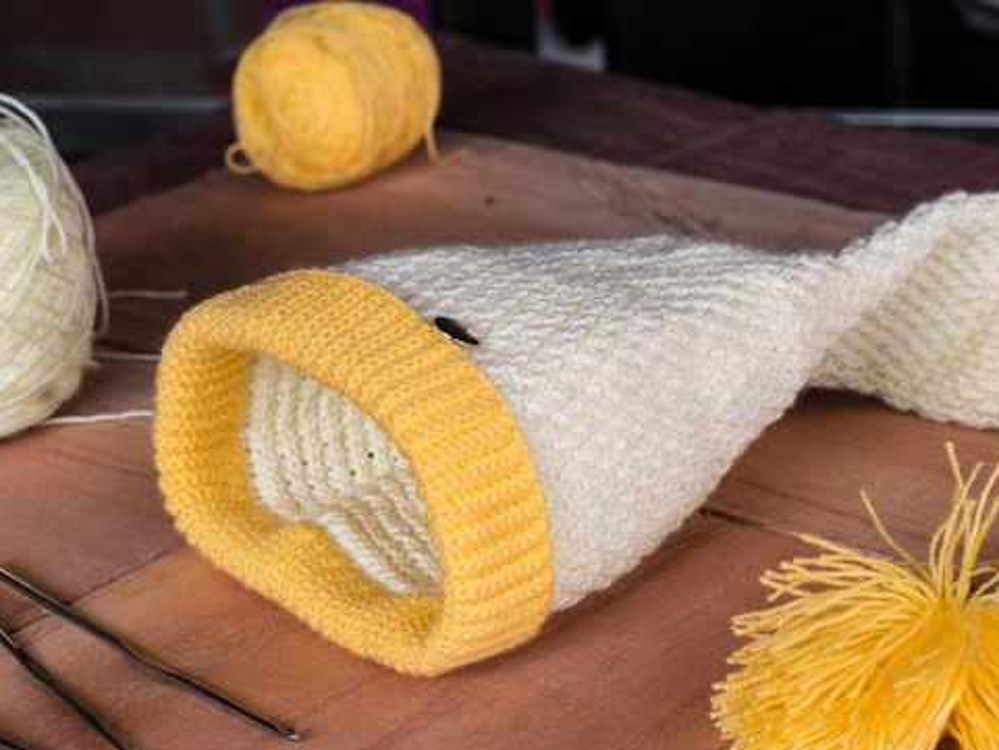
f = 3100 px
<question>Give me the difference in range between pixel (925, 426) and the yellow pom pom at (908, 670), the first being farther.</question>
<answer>approximately 24.0 cm</answer>
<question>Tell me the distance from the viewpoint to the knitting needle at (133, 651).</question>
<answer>approximately 107.1 cm</answer>
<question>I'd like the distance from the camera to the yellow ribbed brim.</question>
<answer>approximately 101.2 cm</answer>
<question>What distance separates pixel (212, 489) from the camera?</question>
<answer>approximately 112.5 cm</answer>
